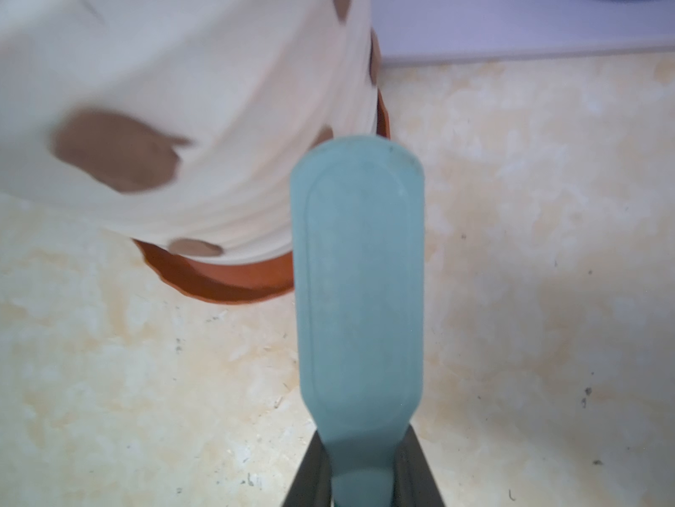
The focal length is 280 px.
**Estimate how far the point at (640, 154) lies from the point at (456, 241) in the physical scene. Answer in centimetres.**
roughly 13.1 cm

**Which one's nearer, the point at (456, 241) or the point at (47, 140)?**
the point at (47, 140)

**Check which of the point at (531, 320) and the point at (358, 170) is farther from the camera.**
the point at (531, 320)

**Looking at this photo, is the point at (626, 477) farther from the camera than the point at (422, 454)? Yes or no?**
yes

